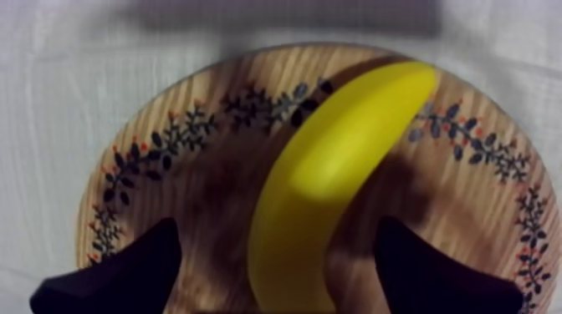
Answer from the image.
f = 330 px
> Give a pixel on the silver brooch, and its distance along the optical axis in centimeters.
I don't see a silver brooch.
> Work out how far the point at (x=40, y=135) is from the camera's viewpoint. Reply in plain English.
Its depth is about 15.6 centimetres.
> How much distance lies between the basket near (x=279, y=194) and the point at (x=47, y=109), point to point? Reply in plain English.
I can't see the basket here.
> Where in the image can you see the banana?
(x=334, y=175)
